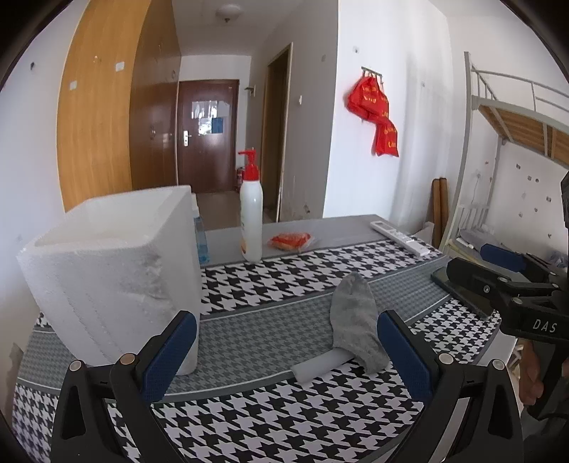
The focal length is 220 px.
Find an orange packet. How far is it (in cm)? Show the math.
Position in the image: (290, 241)
Endpoints: (268, 242), (310, 241)
Size in pixels = sqrt((310 - 268)^2 + (242 - 241)^2) = 42 px
Physical size ≈ 8.8 cm
Depth = focal length * physical size / size in pixels = 220 * 8.8 / 42 = 46.1 cm
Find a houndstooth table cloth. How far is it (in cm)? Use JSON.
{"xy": [270, 281], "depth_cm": 35.8}
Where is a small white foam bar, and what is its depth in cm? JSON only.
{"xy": [320, 365], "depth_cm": 21.3}
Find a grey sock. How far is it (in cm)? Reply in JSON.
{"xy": [356, 326], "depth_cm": 26.3}
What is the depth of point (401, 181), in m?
1.679
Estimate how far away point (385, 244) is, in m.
0.507
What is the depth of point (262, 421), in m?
0.159
